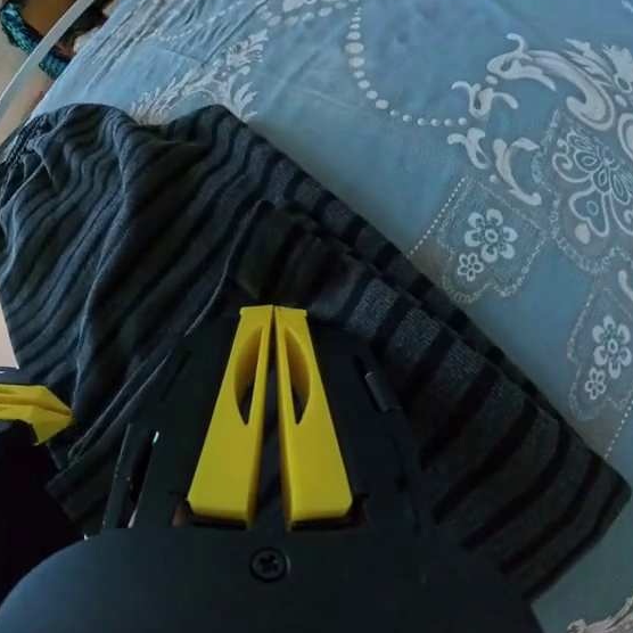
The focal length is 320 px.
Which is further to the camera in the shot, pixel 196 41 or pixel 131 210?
pixel 196 41

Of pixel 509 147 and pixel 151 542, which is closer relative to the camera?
pixel 151 542

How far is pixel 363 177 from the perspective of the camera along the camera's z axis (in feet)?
0.868

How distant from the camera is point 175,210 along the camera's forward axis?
0.923ft

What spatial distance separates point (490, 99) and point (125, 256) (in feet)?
1.263

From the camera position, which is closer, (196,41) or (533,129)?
(533,129)

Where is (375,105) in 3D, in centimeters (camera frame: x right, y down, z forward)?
(6.2, -20.3, 27.3)

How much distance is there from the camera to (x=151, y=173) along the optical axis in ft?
0.909

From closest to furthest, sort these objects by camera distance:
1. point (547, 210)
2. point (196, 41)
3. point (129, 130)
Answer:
1. point (547, 210)
2. point (129, 130)
3. point (196, 41)

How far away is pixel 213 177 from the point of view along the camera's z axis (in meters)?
0.278

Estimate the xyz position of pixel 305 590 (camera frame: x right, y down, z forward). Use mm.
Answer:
(0, 46, 42)

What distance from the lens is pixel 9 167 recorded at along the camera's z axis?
384 mm

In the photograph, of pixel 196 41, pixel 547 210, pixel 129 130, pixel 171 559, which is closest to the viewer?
pixel 171 559

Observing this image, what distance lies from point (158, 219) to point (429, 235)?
24.6 cm

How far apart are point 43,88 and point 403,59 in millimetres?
3430

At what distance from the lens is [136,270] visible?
10.93 inches

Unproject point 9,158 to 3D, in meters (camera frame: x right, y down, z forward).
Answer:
(-0.580, -0.315, 0.388)

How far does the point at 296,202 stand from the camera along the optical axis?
0.239 m

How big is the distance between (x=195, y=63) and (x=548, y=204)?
484 mm

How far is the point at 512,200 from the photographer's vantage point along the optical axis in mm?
226

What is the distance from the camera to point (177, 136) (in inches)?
11.64

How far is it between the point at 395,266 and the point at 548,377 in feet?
0.456

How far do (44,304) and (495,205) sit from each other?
521mm
